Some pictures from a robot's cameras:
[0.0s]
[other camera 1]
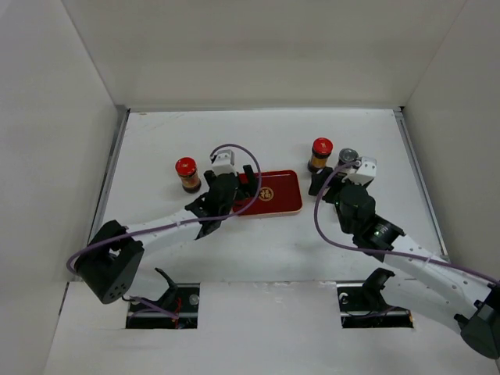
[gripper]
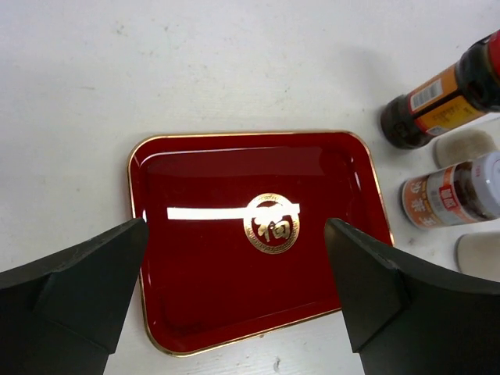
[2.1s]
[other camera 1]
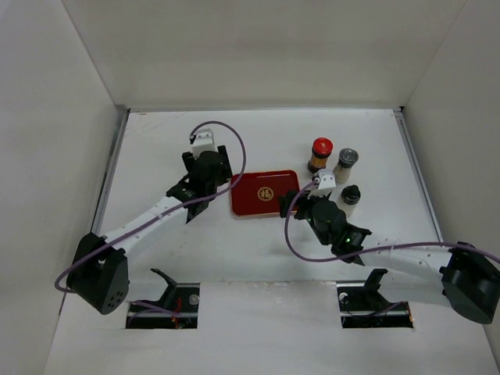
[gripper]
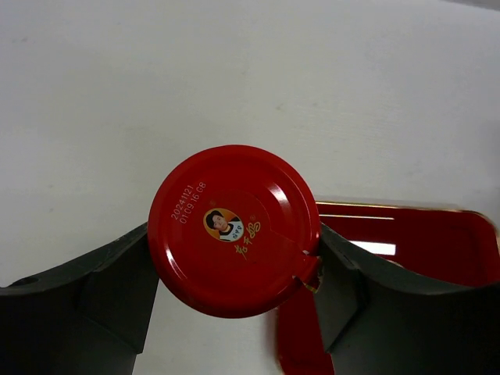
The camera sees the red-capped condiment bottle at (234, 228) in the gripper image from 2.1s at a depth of 0.115 metres.
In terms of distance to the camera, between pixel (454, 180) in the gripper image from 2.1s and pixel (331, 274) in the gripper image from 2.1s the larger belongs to pixel (454, 180) in the gripper image from 2.1s.
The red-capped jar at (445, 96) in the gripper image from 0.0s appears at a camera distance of 0.289 metres.
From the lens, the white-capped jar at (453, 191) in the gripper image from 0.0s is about 0.284 metres away.
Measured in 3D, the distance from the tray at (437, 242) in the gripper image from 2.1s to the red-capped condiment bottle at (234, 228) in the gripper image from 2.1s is 0.304 metres.
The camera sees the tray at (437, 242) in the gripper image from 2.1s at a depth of 0.327 metres.
